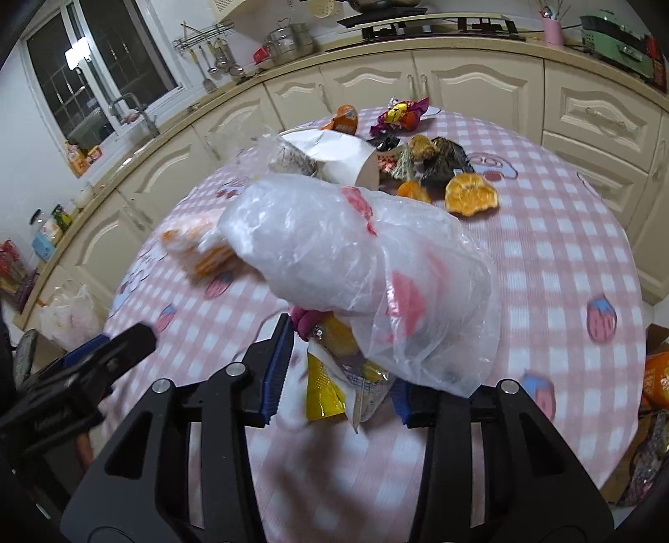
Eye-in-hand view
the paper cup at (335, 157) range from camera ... 166mm.
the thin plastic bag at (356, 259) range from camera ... 67mm.
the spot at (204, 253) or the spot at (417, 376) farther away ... The spot at (204, 253).
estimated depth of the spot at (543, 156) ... 178mm.
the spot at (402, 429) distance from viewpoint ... 97mm.
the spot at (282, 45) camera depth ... 1088mm.
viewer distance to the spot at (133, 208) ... 816mm.
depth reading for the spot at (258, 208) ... 74mm.
